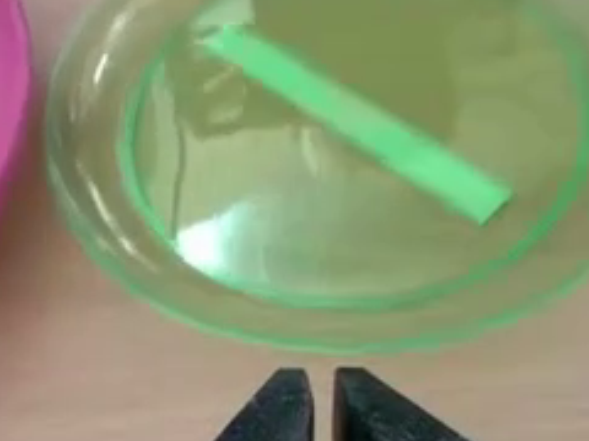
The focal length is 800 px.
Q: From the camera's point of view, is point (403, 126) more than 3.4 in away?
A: Yes.
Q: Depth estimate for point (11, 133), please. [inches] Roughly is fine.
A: 8 in.
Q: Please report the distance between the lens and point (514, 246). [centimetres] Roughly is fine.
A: 19 cm.
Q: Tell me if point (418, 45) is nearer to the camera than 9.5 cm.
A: No.
